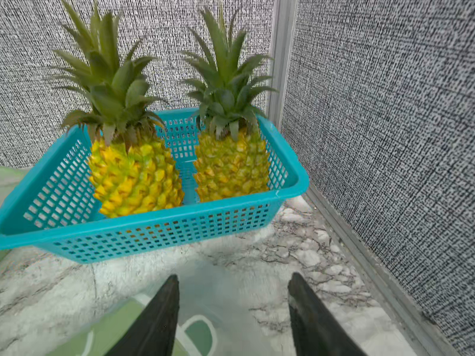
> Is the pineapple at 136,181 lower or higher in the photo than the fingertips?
Higher.
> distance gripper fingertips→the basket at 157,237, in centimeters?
About 19.5 centimeters.
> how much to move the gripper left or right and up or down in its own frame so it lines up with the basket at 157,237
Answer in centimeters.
Left: 10.3 centimeters / down: 9.8 centimeters.
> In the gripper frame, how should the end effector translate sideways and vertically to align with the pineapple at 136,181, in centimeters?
Left: 11.8 centimeters / down: 2.5 centimeters.
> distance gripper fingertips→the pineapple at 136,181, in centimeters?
About 18.6 centimeters.
